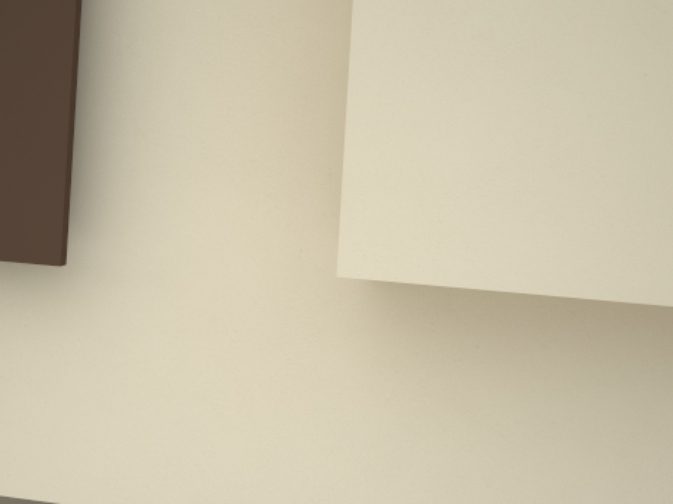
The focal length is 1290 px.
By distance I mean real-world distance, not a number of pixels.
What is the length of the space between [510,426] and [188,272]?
83cm

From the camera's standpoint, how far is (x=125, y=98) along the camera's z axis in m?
3.07

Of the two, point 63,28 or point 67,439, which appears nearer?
point 63,28

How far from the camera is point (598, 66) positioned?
260 centimetres

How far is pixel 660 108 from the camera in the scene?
2.59 meters

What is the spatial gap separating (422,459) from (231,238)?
2.20 feet

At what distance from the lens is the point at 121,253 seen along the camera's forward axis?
3.11m

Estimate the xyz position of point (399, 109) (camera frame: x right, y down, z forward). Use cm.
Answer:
(13, -30, 268)

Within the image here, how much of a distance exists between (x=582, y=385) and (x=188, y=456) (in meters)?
0.94

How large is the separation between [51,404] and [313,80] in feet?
3.35

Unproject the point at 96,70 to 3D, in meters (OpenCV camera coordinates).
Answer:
(-0.58, -0.44, 3.08)

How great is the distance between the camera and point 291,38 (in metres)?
2.99

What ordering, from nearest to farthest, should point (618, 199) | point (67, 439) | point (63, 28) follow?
point (618, 199)
point (63, 28)
point (67, 439)

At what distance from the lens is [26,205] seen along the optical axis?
300 centimetres

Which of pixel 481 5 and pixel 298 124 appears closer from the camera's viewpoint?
pixel 481 5

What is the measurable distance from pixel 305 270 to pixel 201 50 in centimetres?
58

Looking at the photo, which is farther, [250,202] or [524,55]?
[250,202]

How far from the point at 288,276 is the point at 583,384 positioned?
0.71 meters

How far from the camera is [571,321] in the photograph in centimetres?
294

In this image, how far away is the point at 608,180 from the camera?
2624 mm

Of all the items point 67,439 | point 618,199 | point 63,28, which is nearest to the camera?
point 618,199

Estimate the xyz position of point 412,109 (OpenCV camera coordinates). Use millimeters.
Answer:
(158, -297, 2678)

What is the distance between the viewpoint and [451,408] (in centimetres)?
301
